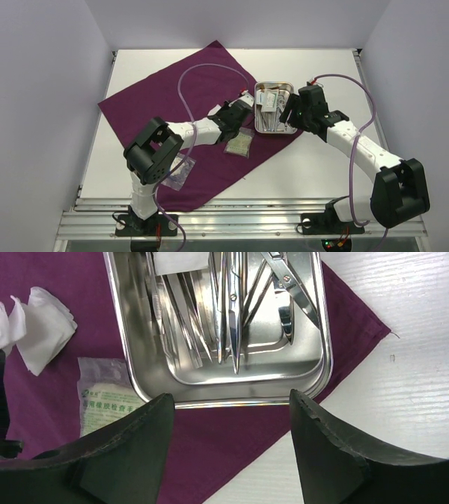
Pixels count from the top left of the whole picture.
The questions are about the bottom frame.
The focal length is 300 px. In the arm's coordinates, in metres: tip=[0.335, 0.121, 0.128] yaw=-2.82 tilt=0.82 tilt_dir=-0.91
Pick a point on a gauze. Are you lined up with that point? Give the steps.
Gauze: pixel (41, 328)
Where the gripper would land if it went straight down: (275, 370)
Offset right in the picture ≈ -0.244 m
Offset up in the picture ≈ 0.037 m
Picture right, in the arm's axes = (cos(yaw), sin(yaw)) = (cos(-2.82), sin(-2.82)) = (-0.949, -0.316)
Picture up, in the arm's axes = (-sin(yaw), cos(yaw)) = (0.316, -0.949)
Move = offset right · picture right + offset up · picture up = -0.244 · (-0.949, -0.316) + 0.037 · (0.316, -0.949) = (0.243, 0.042) m
New position = tip + move = (0.335, 0.121) + (0.243, 0.042) = (0.578, 0.163) m
Distance to move = √(0.243² + 0.042²) = 0.247 m
Lined up (within 0.02 m)? 0.247 ≥ 0.02, so no
